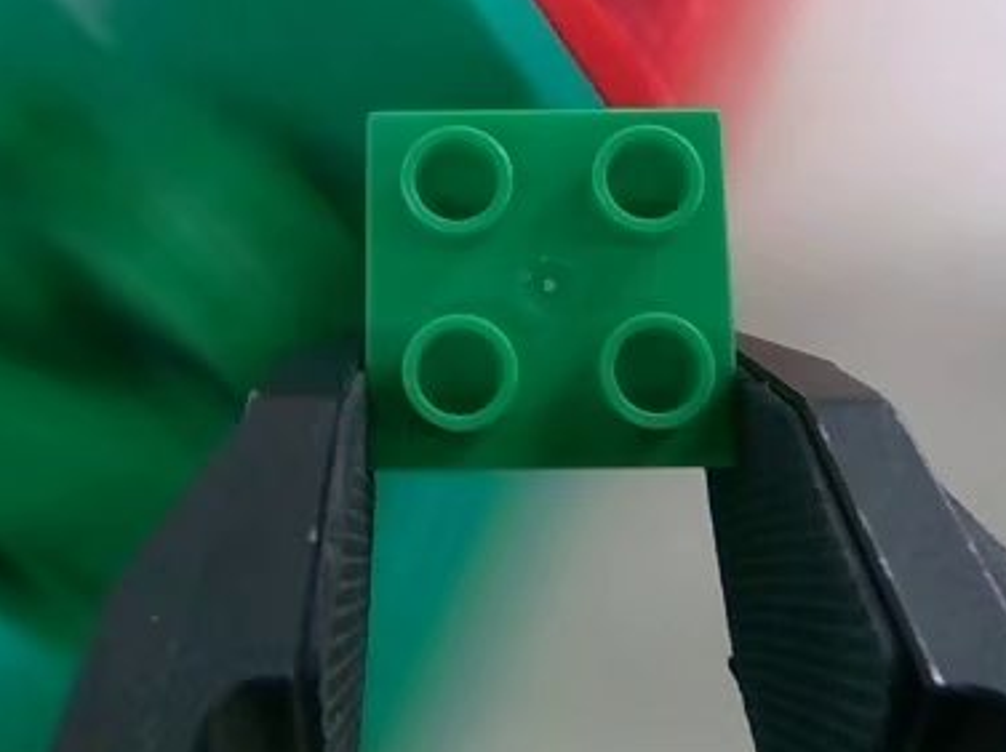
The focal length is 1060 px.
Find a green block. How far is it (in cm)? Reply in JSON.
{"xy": [551, 257], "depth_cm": 8.8}
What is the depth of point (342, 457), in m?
0.073
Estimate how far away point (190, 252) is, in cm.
17.4
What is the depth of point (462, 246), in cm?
8.9
